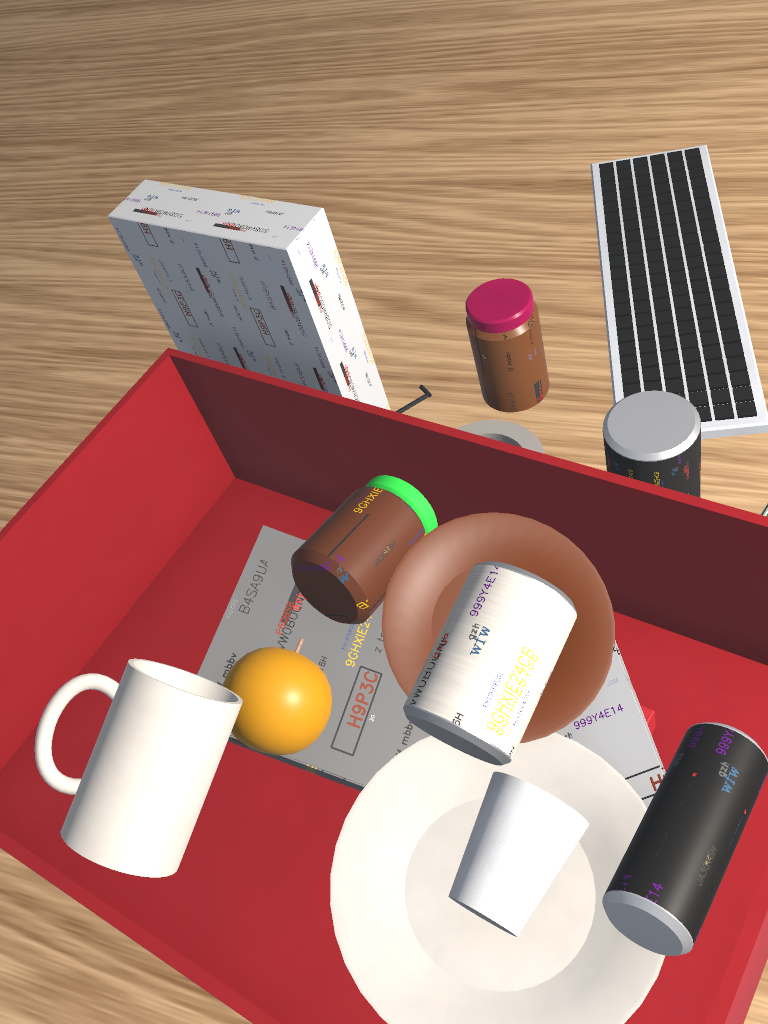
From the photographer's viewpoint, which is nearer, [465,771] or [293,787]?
[465,771]

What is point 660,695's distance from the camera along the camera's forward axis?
0.756m

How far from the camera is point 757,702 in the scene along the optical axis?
73.5 centimetres

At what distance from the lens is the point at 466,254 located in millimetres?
1145

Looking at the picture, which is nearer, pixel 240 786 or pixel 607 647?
pixel 607 647

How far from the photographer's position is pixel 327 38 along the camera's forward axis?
1559 millimetres

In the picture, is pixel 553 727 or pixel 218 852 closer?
pixel 553 727

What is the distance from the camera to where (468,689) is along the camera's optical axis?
600 mm

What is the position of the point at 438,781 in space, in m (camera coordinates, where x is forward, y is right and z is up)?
(0.674, 0.036, -0.180)

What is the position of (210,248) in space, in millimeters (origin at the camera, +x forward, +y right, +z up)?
(785, -135, 205)

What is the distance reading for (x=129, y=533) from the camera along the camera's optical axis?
903mm

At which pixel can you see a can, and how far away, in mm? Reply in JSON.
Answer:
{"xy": [655, 441], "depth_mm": 770}

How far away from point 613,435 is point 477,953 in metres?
0.389

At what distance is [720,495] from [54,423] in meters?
0.716

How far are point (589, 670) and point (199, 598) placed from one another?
389 mm

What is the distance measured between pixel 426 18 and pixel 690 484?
1.038 metres

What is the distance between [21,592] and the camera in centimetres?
81.8

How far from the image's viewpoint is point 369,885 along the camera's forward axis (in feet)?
2.090
